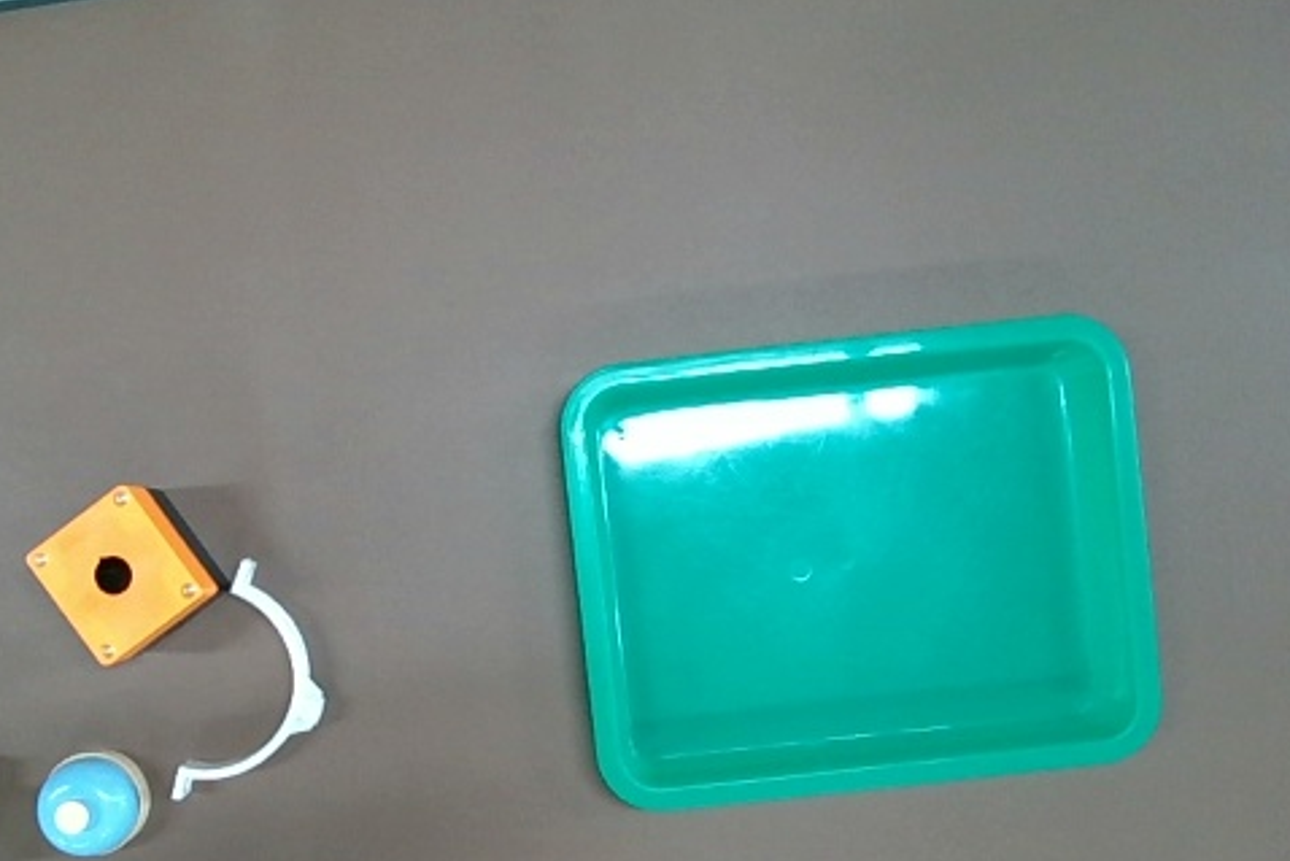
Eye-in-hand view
Please report the distance between the lens and the green tray at (584, 578). Report lengths in millimeters. A rough figure will do. Answer: 617 mm.
how wide would u say the green tray at (584, 578) is
Report lengths in millimeters. A rough figure will do. Answer: 337 mm.
